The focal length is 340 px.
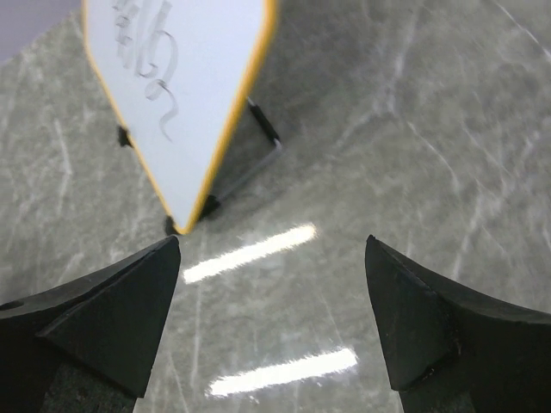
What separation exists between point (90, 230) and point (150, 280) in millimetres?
426

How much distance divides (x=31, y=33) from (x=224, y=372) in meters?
0.627

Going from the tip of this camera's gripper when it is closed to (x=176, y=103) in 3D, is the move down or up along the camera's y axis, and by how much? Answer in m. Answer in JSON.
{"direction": "up", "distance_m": 0.112}

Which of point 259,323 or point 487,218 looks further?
point 259,323

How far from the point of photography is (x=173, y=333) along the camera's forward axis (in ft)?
1.348

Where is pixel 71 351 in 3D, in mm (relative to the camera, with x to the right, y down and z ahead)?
(-47, 33, 75)

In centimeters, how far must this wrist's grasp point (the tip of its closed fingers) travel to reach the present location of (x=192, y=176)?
20.0

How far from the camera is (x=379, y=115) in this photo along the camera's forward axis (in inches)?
13.94

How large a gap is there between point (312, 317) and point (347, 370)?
0.197 ft

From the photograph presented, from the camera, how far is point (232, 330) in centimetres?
38.4

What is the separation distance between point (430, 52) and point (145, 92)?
30.1 centimetres

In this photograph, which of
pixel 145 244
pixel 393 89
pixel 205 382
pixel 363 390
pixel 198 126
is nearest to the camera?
pixel 198 126

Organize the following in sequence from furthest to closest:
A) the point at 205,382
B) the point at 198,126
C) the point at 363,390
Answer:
the point at 205,382
the point at 363,390
the point at 198,126

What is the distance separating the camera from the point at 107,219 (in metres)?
0.469

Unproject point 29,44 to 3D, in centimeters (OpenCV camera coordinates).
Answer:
(-43.7, -27.8, 57.9)

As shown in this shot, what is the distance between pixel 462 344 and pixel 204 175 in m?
0.267

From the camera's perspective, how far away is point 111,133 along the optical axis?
1.593ft

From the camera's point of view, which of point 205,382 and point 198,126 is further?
point 205,382

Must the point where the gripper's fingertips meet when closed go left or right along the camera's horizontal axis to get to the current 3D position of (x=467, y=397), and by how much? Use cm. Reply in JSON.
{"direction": "right", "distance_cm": 4.4}

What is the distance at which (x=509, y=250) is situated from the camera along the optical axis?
0.299m

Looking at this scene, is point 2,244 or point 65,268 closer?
point 65,268

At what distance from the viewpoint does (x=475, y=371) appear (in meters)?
0.063

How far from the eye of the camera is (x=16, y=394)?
0.064 m

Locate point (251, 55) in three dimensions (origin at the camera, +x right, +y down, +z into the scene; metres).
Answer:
(-0.019, -0.095, 0.215)

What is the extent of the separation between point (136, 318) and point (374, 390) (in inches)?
11.57

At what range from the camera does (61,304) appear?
0.078m

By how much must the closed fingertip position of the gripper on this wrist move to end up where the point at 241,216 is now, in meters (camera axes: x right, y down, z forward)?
(-0.042, -0.005, 0.247)
